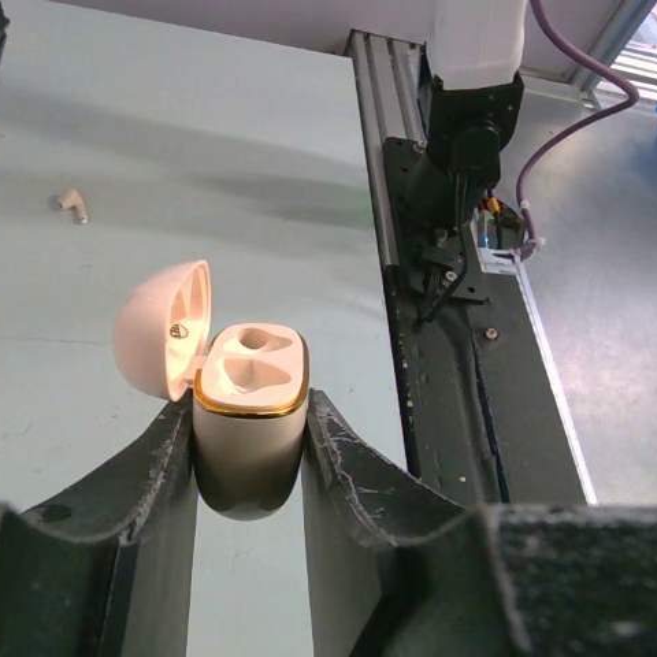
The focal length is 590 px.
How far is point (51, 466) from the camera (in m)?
0.345
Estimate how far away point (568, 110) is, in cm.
69.9
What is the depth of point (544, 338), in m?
0.476
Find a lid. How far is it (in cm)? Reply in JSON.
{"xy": [162, 320], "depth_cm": 10.8}
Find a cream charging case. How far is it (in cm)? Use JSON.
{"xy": [242, 370], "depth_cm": 11.6}
